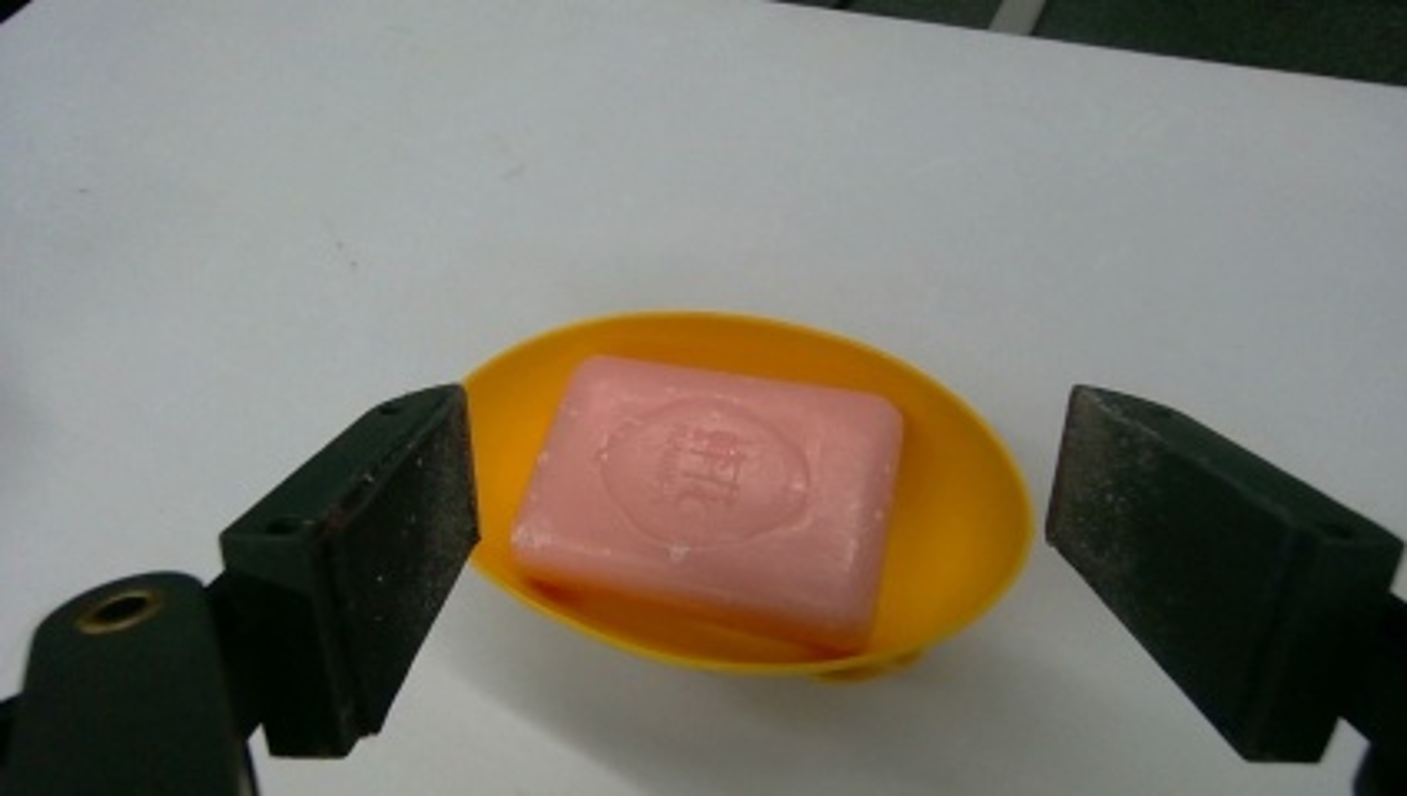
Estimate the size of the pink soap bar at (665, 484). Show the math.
True size: about 7.2 cm
Opposite edges: (540, 459), (885, 528)
Size in pixels = sqrt((885 - 540)^2 + (528 - 459)^2) = 352 px
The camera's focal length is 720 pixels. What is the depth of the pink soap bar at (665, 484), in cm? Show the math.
Distance = focal length * true size / size in pixels = 720 * 7.2 / 352 = 14.7 cm
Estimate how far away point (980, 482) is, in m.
0.145
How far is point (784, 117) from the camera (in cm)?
27.6
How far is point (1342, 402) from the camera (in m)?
0.191
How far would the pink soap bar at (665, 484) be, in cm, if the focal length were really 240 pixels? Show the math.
Distance = focal length * true size / size in pixels = 240 * 7.2 / 352 = 4.9 cm
